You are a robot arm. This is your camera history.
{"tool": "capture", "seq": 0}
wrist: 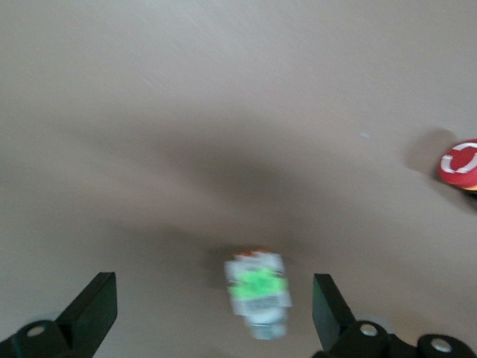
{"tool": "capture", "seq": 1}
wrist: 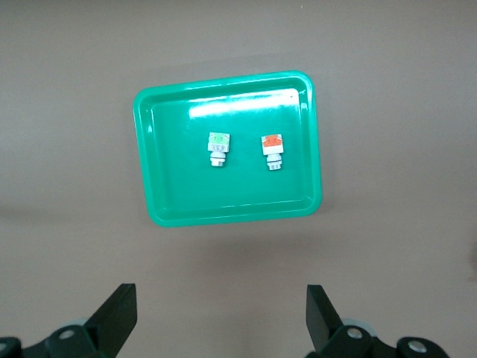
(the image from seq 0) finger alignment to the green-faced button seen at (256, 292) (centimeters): right: 2.5, down: 4.8
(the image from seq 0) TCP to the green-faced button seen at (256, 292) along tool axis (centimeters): 8.1
